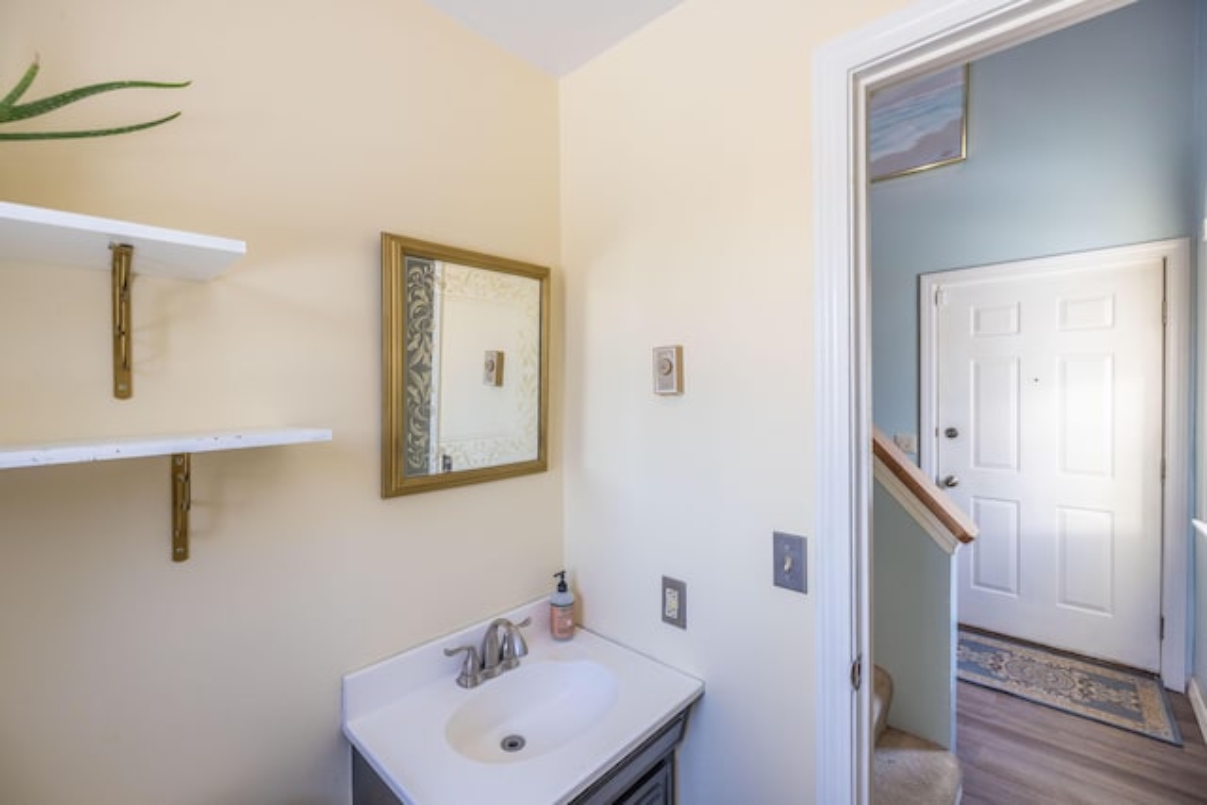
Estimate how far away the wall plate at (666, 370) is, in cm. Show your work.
Edge pixels: (668, 345), (667, 396)
Real size ≈ 12.8 cm
Apparent size = √((668 - 667)² + (396 - 345)²) = 51 px
Focal length ≈ 510 px
Depth = focal length · real size / apparent size = 510 · 12.8 / 51 = 128.0 cm
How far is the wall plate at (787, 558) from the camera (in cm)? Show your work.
Edge pixels: (790, 533), (790, 590)
Real size ≈ 12.4 cm
Apparent size = 590 - 533 = 57 px
Depth = focal length · real size / apparent size = 510 · 12.4 / 57 = 110.9 cm
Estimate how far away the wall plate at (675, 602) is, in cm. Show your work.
Edge pixels: (674, 578), (674, 626)
Real size ≈ 12.5 cm
Apparent size = 626 - 578 = 48 px
Depth = focal length · real size / apparent size = 510 · 12.5 / 48 = 132.8 cm
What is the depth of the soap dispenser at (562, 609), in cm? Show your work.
Edge pixels: (562, 569), (563, 641)
Real size ≈ 21.0 cm
Apparent size = √((563 - 562)² + (641 - 569)²) = 72 px
Depth = focal length · real size / apparent size = 510 · 21.0 / 72 = 148.8 cm
